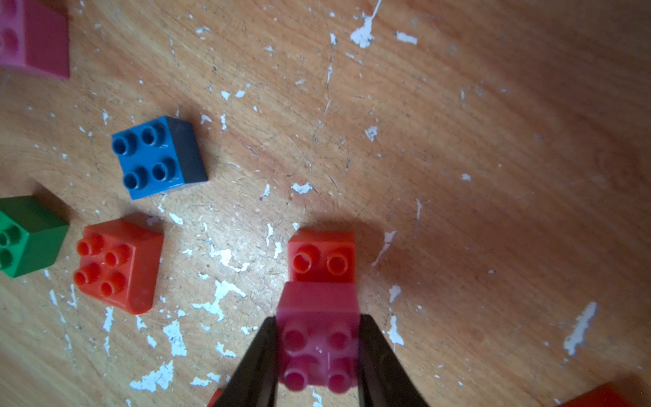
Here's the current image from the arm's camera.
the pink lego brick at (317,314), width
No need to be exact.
1 inch
